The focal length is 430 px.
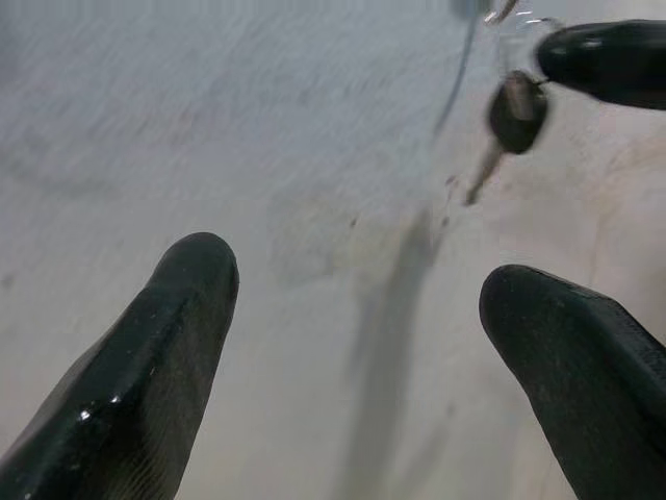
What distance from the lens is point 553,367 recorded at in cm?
7.8

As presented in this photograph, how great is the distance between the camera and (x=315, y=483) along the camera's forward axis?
1.002ft

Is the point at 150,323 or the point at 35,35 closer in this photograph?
the point at 150,323

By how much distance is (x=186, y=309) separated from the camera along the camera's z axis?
70 mm

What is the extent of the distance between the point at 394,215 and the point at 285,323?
8.5cm

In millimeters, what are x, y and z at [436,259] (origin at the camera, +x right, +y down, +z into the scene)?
(63, 6, 268)

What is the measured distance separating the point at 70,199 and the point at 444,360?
26.1 centimetres

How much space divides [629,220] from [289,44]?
0.333m

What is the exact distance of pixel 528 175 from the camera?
0.895 feet

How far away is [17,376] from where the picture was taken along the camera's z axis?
177 millimetres

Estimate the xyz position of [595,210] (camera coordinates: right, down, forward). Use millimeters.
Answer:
(201, -30, 329)

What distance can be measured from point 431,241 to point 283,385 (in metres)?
0.124

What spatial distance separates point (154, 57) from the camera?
0.498 ft

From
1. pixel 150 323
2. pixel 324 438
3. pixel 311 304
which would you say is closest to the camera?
pixel 150 323

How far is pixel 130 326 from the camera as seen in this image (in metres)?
0.065

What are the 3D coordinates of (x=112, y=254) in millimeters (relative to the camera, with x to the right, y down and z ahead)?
(-93, 2, 175)

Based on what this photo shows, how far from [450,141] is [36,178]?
19.1cm

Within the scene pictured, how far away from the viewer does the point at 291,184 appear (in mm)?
200

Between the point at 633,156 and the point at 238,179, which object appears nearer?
the point at 238,179

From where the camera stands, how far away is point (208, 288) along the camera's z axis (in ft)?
0.263

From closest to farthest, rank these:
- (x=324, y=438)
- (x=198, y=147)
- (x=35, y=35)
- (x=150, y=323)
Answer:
(x=150, y=323)
(x=35, y=35)
(x=198, y=147)
(x=324, y=438)

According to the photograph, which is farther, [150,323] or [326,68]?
[326,68]

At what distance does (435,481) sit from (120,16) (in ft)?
1.351
